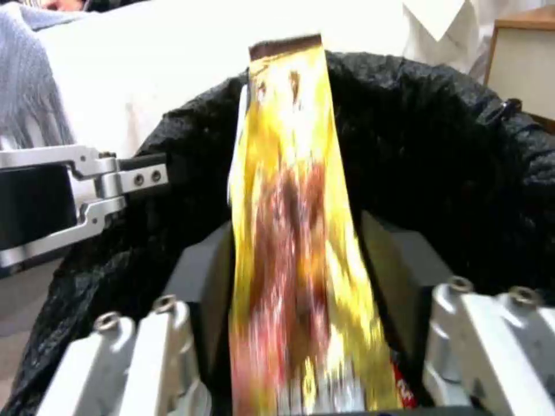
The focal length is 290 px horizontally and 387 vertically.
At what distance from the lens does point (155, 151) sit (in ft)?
0.650

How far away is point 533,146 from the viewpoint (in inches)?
4.70

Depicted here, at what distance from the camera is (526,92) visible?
70.9 cm

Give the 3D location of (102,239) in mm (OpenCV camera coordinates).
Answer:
(-112, 17, 182)

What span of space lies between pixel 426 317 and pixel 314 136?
0.284ft

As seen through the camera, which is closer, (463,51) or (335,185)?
(335,185)

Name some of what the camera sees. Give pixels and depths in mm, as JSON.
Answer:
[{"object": "wrapper", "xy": [294, 231], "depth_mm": 129}]

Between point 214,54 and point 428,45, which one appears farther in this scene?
point 428,45

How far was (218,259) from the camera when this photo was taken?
0.107m

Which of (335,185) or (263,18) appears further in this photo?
(263,18)

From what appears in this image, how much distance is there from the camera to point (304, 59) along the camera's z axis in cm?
17.2

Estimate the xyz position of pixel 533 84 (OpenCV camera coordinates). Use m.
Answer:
(0.632, -0.225, 0.694)

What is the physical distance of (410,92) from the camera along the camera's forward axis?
160 mm

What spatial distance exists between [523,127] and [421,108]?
0.152 feet

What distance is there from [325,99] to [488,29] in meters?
0.878

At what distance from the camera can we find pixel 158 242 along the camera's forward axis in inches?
8.12

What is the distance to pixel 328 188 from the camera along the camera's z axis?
136 mm

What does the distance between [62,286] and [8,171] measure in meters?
0.054
